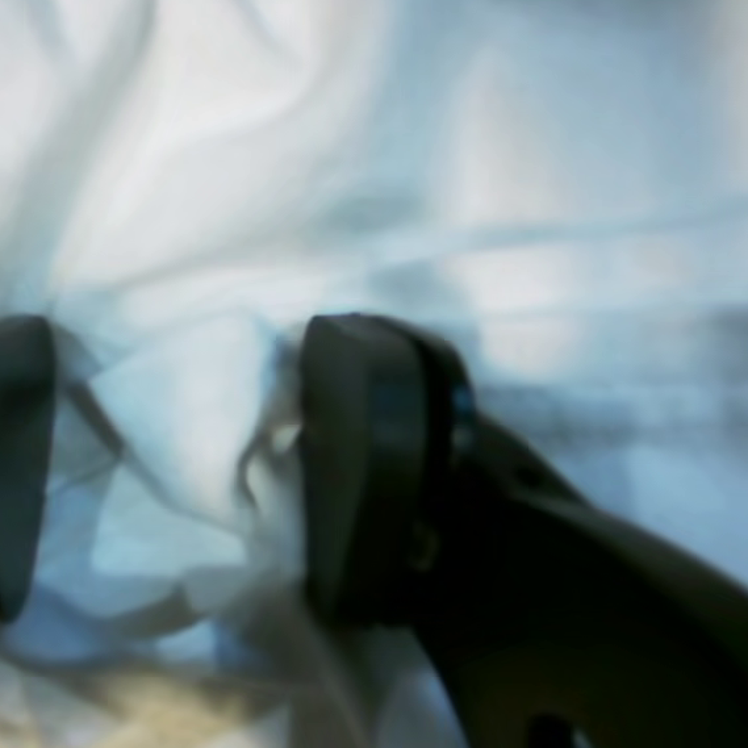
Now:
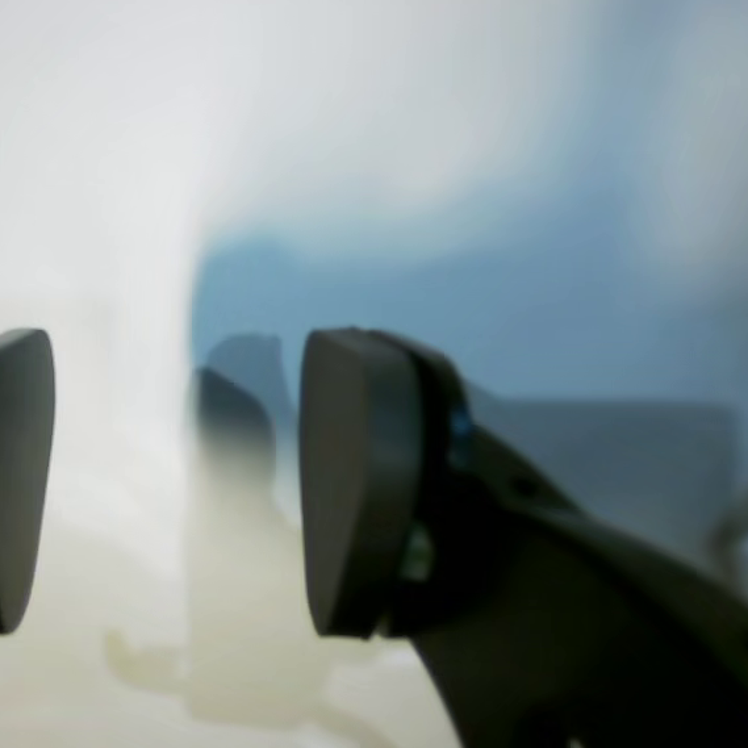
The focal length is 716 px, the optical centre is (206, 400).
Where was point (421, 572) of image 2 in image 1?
on the gripper
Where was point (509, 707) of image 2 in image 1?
on the gripper
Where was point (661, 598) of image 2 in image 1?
on the gripper
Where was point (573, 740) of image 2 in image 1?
on the gripper
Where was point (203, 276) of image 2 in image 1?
out of view
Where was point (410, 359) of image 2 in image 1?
on the gripper
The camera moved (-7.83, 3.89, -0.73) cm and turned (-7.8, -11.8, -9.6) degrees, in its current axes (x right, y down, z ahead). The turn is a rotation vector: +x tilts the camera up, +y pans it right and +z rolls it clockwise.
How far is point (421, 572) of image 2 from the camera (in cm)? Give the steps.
In image 1: it moves with the camera, so can't triangulate
Depth by eye ≈ 8.7 cm
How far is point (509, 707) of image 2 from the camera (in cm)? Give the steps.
In image 1: it moves with the camera, so can't triangulate
Depth by eye ≈ 7.8 cm
